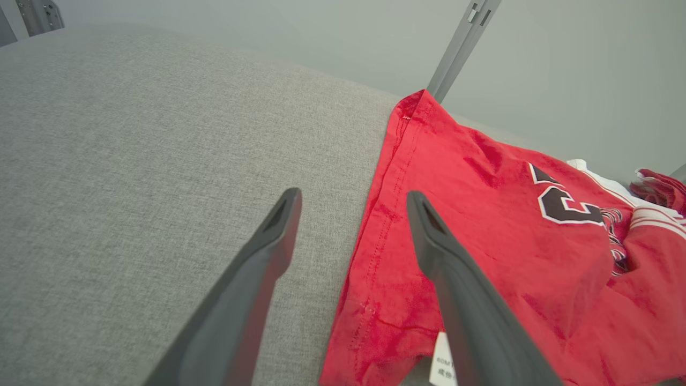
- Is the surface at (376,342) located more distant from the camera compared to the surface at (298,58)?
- no
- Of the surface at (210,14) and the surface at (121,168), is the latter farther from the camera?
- no
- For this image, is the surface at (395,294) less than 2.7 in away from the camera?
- no
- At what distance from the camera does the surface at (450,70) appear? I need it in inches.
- 25.8 in.
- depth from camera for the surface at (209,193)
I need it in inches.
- Around 6.5 in.
